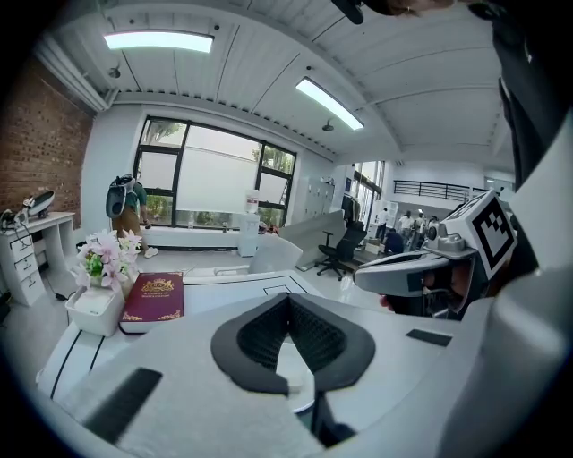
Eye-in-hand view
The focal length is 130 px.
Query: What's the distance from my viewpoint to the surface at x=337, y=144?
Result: 3.01 m
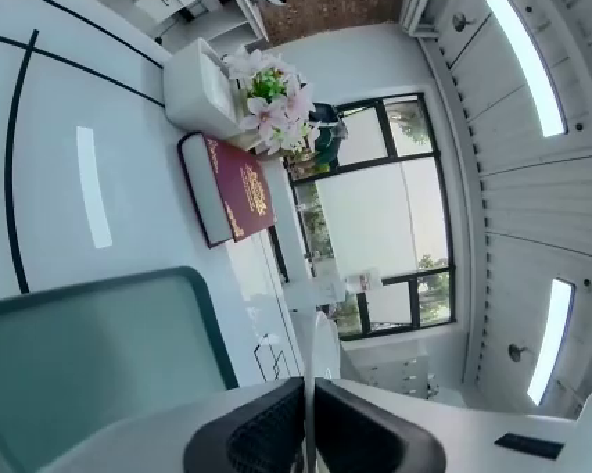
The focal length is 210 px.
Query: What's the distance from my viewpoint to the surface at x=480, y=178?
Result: 2.20 m
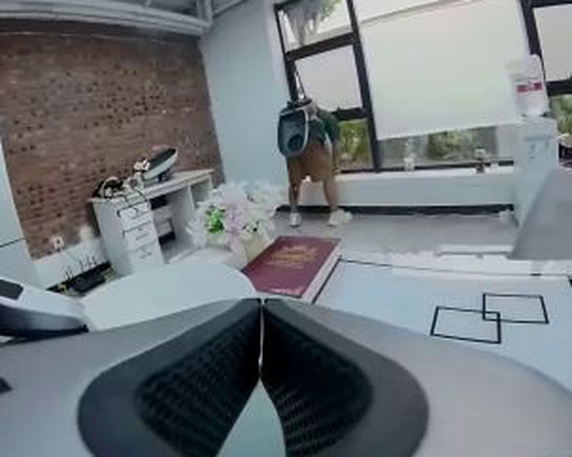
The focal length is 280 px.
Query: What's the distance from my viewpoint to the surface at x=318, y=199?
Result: 3.32 m
